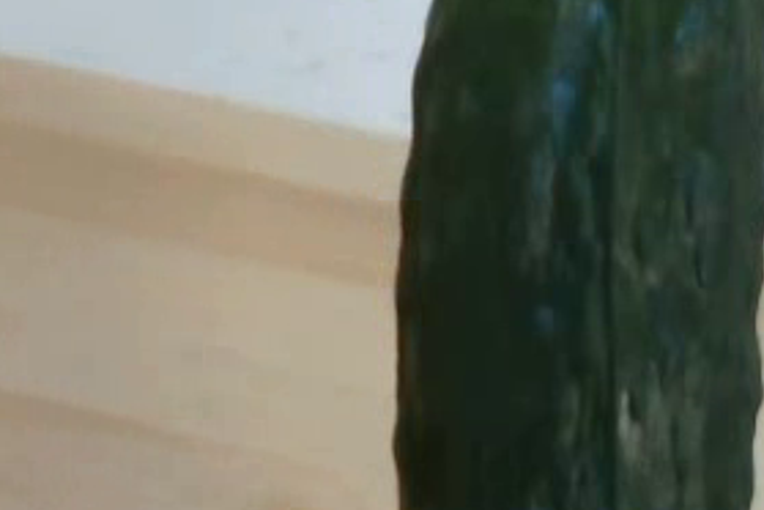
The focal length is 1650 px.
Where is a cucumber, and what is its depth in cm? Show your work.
Location: (584, 201)
Endpoints: (398, 353), (760, 363)
Size in the image = √((760 − 398)² + (363 − 353)²) = 362 px
Physical size ≈ 3.2 cm
Distance from the camera = focal length × physical size / size in the image = 1650 × 3.2 / 362 = 14.6 cm
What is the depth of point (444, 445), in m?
0.149
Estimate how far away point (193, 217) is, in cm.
39.4
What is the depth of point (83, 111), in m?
0.408
